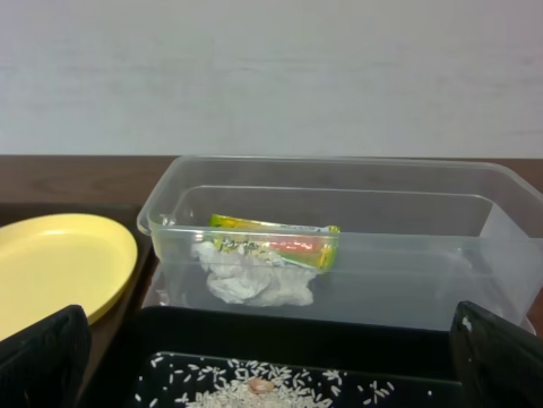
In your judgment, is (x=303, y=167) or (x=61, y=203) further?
(x=61, y=203)

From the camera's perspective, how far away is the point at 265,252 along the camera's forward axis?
27.1 cm

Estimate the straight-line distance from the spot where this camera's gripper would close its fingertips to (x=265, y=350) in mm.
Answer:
192

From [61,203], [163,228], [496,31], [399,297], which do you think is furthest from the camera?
[496,31]

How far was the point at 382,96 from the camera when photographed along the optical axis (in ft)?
1.869

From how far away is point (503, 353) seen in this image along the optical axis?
0.249 ft

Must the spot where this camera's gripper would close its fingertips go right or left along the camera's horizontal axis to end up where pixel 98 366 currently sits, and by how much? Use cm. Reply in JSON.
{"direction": "left", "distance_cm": 10.7}

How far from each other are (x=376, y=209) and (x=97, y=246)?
0.965 feet

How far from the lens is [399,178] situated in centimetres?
36.2

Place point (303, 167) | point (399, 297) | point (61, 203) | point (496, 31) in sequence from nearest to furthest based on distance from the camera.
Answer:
point (399, 297), point (303, 167), point (61, 203), point (496, 31)

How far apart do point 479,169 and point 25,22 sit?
610 millimetres

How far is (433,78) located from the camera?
55.7 cm

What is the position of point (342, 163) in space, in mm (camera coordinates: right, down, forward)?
(68, -39, 358)

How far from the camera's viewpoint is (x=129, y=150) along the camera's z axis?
609 millimetres

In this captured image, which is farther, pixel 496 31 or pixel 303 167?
pixel 496 31

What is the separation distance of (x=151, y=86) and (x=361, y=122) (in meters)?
0.334

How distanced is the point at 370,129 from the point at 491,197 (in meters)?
0.275

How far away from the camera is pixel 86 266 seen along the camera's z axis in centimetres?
35.9

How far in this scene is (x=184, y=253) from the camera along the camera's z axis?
0.280m

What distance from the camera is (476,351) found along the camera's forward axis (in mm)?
85

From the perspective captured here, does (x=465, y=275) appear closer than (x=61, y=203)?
Yes

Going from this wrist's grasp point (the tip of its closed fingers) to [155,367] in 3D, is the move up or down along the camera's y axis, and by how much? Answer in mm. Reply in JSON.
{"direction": "down", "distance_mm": 86}

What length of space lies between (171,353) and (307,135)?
0.416 metres

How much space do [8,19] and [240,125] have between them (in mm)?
359

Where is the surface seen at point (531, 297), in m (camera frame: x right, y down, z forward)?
(0.197, 0.071, 0.281)

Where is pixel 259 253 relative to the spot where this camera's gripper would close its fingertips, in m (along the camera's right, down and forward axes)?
(-0.006, 0.002, 0.177)

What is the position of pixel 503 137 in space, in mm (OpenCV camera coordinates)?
(382, -109, 607)
